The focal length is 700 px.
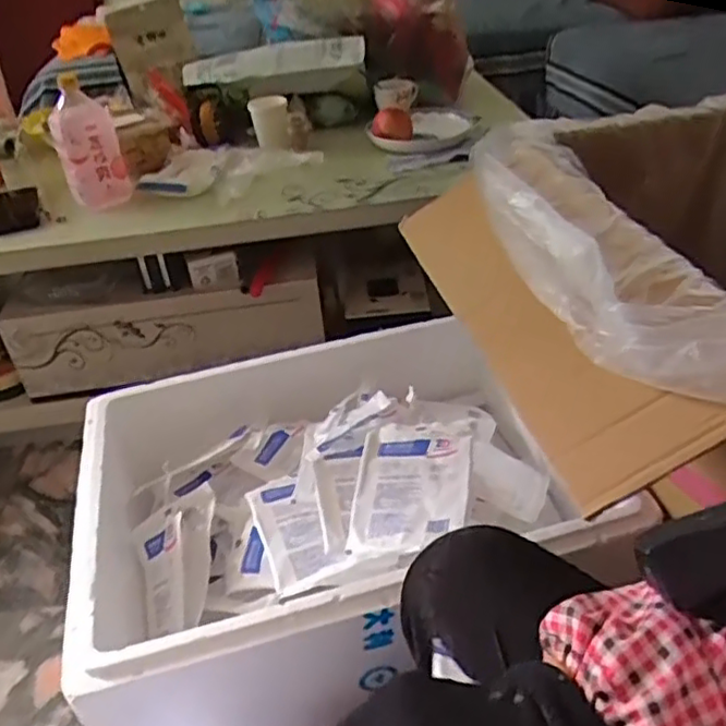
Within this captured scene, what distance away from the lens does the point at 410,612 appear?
0.51m

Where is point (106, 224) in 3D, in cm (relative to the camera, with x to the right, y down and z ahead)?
(-41.7, -22.6, 113.5)

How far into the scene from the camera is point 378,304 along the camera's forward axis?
4.040 feet

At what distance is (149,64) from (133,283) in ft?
1.63

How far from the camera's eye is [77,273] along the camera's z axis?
112.6 centimetres

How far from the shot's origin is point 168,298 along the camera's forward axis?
115.8 cm

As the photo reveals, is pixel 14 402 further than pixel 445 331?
Yes

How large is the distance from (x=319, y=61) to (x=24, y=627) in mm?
1025

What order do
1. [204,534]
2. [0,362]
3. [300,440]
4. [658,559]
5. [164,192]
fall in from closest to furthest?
[658,559] < [204,534] < [300,440] < [164,192] < [0,362]

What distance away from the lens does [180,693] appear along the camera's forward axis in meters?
0.64

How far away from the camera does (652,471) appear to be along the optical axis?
50.7 centimetres

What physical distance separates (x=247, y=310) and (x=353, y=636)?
63.8 cm

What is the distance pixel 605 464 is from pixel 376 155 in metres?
0.82

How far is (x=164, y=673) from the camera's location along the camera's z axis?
24.51 inches

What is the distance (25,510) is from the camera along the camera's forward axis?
1.16 meters

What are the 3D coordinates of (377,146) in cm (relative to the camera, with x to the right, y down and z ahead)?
(2.6, -37.7, 121.1)

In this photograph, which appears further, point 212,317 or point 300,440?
point 212,317

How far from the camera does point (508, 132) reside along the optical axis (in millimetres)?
911

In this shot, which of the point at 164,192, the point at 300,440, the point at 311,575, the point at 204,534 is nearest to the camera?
the point at 311,575

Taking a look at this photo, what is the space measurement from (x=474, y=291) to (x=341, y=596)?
12.55 inches

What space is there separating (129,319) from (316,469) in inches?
20.88

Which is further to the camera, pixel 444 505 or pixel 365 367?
pixel 365 367

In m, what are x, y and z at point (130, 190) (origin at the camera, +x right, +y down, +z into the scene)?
(-0.373, -0.277, 1.119)
